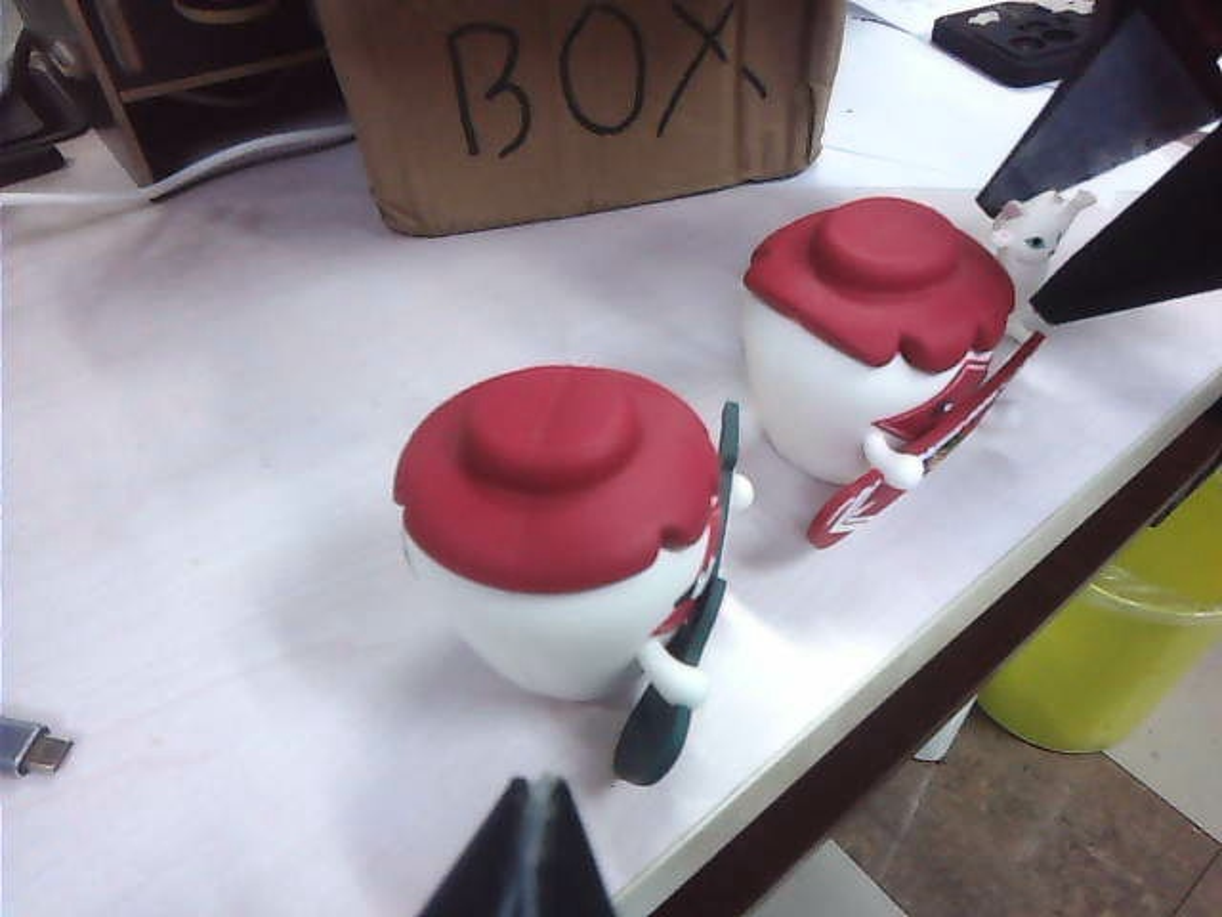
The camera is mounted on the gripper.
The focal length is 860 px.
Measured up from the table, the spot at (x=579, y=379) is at 7 cm.
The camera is 19 cm above the table.
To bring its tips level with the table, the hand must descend 9 cm.
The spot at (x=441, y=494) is 7 cm above the table.
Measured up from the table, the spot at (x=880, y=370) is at 6 cm.
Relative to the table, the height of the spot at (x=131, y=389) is 0 cm.
